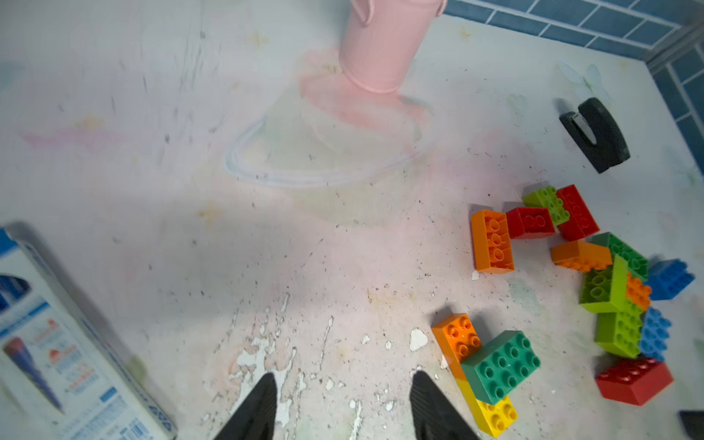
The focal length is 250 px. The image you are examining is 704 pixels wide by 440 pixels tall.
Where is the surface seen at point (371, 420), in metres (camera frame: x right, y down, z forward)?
(0.024, 0.152, 0.217)

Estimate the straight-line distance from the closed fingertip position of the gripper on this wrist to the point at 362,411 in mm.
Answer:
155

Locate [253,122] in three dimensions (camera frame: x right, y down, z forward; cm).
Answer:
(-10.0, -11.6, 27.3)

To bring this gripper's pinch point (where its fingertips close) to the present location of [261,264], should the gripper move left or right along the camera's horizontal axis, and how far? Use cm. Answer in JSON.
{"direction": "left", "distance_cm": 7.7}

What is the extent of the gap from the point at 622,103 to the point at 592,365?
460 mm

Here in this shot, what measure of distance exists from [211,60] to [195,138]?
100 mm

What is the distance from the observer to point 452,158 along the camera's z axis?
0.32 metres

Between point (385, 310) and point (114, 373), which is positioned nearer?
point (114, 373)

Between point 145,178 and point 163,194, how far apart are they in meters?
0.02

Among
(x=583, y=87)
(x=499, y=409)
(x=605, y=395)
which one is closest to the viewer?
(x=499, y=409)

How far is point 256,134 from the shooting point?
269 mm

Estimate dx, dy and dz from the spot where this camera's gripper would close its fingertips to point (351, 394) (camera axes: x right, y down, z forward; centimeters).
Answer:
(0.6, 8.1, 12.3)

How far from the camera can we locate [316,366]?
219 mm

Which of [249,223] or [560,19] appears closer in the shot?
[249,223]

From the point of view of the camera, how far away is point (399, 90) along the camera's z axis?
0.33m

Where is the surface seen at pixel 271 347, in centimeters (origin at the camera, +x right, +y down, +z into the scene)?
(-6.3, 9.1, 21.5)

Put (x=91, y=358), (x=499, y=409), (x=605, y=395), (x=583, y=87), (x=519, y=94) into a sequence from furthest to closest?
(x=583, y=87), (x=519, y=94), (x=605, y=395), (x=499, y=409), (x=91, y=358)

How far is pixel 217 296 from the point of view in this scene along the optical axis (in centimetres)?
21.7

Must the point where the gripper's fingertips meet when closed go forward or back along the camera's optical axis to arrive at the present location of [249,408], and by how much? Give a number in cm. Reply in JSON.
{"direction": "back", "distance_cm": 2.2}

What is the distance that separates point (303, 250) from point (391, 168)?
0.14 metres

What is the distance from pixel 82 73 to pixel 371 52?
297 mm

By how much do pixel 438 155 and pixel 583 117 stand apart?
255 mm

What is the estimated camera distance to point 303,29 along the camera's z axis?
32.6 centimetres

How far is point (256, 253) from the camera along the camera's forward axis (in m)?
0.23

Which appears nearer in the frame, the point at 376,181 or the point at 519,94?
the point at 376,181

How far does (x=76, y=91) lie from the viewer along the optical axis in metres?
0.24

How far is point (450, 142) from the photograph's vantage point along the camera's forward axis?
330 mm
